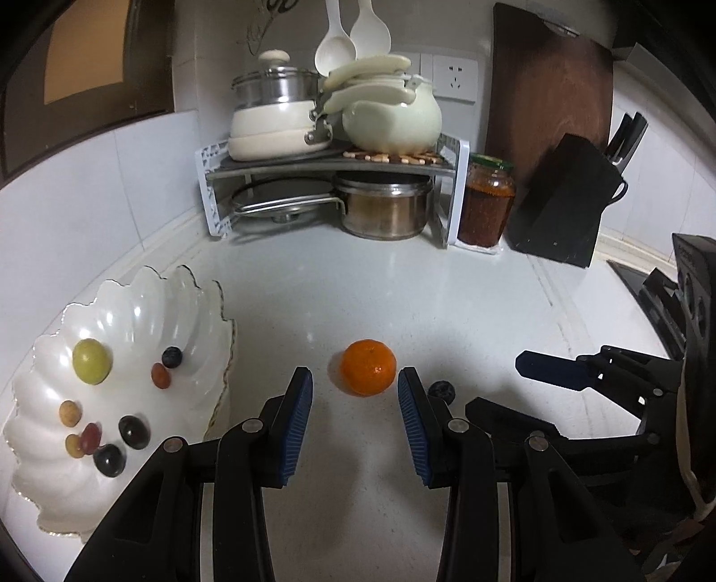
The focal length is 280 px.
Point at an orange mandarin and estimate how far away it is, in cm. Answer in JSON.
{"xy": [368, 366], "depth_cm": 19.8}
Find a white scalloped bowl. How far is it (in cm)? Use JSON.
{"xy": [148, 291], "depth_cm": 23.8}
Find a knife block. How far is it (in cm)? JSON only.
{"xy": [564, 201], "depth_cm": 32.3}
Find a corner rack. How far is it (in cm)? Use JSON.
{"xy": [331, 161], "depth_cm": 34.0}
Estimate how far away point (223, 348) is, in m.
0.178
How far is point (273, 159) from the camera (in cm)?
34.5
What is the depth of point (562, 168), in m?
0.306
